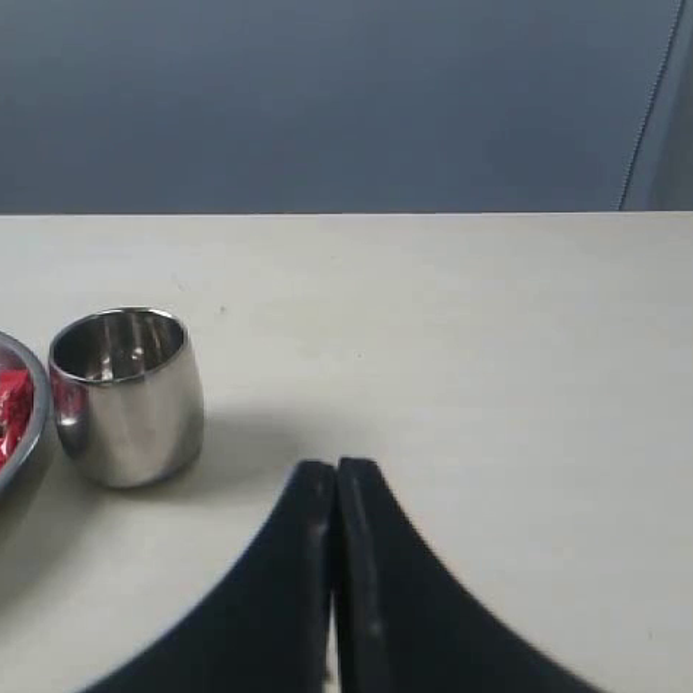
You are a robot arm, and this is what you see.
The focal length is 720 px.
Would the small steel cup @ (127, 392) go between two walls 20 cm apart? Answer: yes
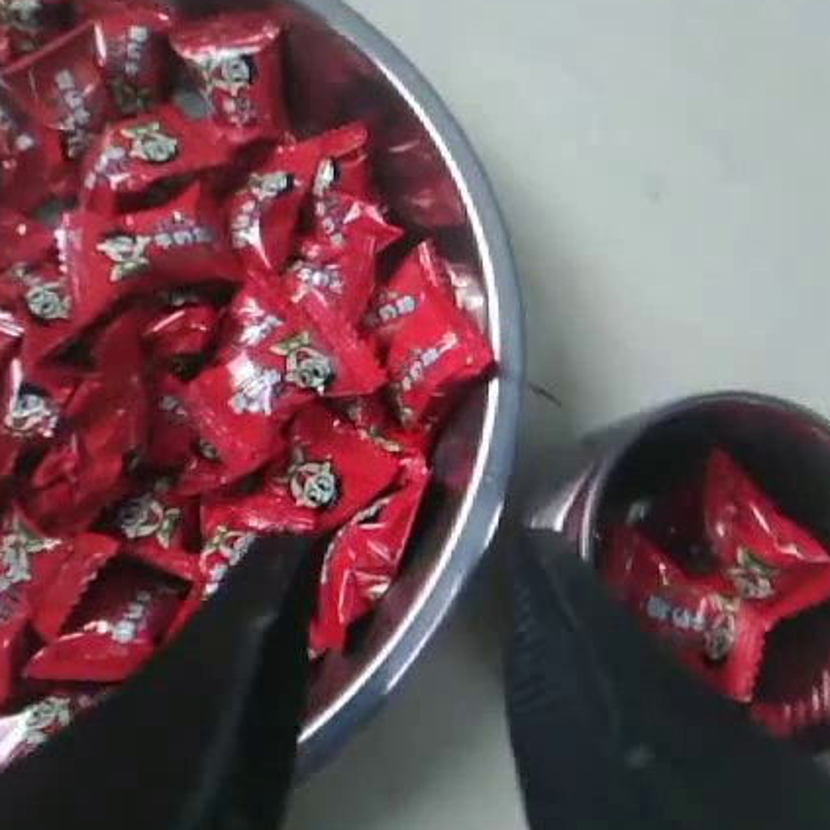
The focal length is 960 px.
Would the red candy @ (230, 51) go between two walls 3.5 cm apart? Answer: yes
